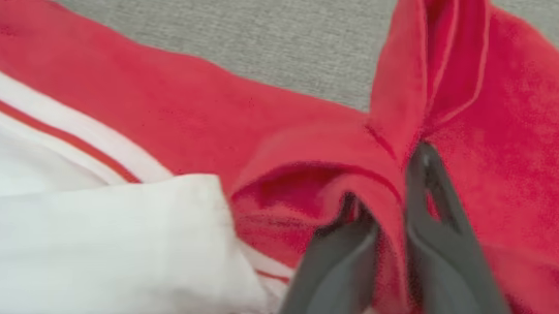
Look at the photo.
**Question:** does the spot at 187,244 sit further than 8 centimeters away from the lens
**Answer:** Yes.

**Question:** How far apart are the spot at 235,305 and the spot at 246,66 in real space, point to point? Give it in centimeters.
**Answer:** 10 centimeters.

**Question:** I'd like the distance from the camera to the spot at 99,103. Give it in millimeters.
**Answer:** 193 millimeters.

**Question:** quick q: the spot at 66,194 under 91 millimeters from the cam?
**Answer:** No.

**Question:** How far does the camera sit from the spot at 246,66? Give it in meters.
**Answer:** 0.21 meters.

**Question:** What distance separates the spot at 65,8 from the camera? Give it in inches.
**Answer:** 9 inches.

